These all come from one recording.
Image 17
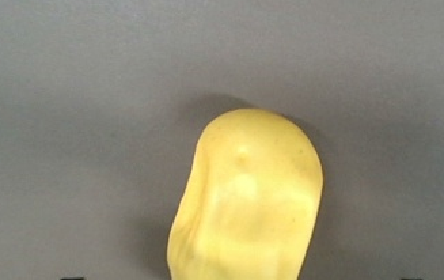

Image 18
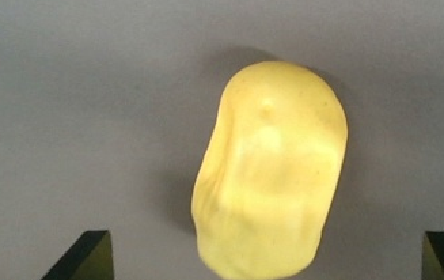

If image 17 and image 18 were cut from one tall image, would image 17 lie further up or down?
up

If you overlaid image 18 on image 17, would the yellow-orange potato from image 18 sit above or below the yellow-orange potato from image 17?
above

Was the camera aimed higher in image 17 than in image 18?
yes

